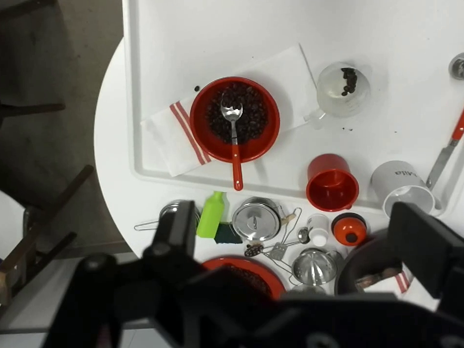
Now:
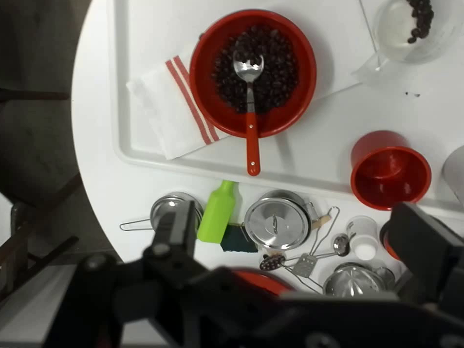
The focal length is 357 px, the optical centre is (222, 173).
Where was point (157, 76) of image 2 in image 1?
[163, 116]
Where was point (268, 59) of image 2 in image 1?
[245, 106]
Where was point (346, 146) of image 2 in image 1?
[304, 164]
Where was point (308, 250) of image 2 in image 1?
[280, 240]
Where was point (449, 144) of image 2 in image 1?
[374, 162]
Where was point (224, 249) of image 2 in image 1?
[216, 242]
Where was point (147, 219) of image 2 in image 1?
[156, 221]
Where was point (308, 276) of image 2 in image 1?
[281, 259]
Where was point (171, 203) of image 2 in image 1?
[174, 209]
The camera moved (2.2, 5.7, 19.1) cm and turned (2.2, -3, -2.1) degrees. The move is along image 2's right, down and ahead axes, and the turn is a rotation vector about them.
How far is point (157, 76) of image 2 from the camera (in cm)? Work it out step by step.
Match in image 1: (163, 116)
Lens distortion: small
Corrected for the turn = (163, 116) rotated by (-2.2, 3, 2.1) degrees = (184, 129)
Disparity in y = 129 - 76 = 53 px
Pixels from centre = 129 - 173 = -44 px
Depth = (focal length * move down - pixels from centre * move ahead) / disparity = (357 * 5.7 - (-44) * 19.1) / 53 = (2034.9 - (-840.4)) / 53 = 2875.3 / 53 = 54.3 cm
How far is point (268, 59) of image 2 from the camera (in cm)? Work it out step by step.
Match in image 1: (245, 106)
Lens distortion: small
Corrected for the turn = (245, 106) rotated by (-2.2, 3, 2.1) degrees = (266, 121)
Disparity in y = 121 - 59 = 62 px
Pixels from centre = 121 - 173 = -52 px
Depth = (focal length * move down - pixels from centre * move ahead) / disparity = (357 * 5.7 - (-52) * 19.1) / 62 = (2034.9 - (-993.2)) / 62 = 3028.1 / 62 = 48.8 cm
